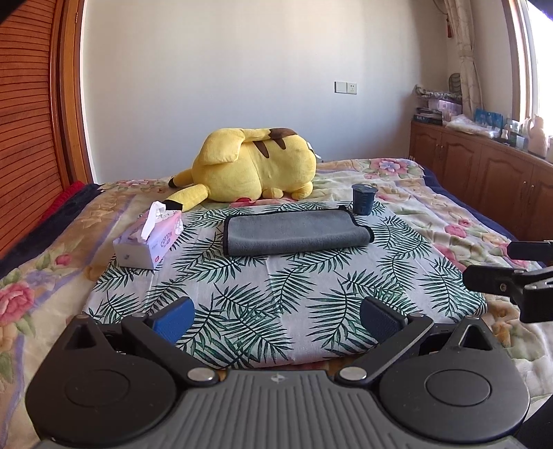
Question: How far is the tissue box at (149,242) from where the picture was taken?
Answer: 40.6cm.

Question: How far is the leaf-printed cloth at (276,301) from where the picture was taken?
Answer: 36.2cm.

Question: How far is the surface at (101,206) from where the picture was taken?
Answer: 66.6cm.

Question: How far is the grey towel at (295,232) from where the picture was taken?
Answer: 52.6cm.

Question: How far is the surface at (88,175) from where the picture was taken?
Answer: 145.5cm.

Question: How far is the surface at (396,143) from where the picture was taken?
Answer: 176.9cm.

Question: I need to know: is the surface at (309,377) nearer the camera than the surface at (178,38) is? Yes or no?
Answer: Yes.

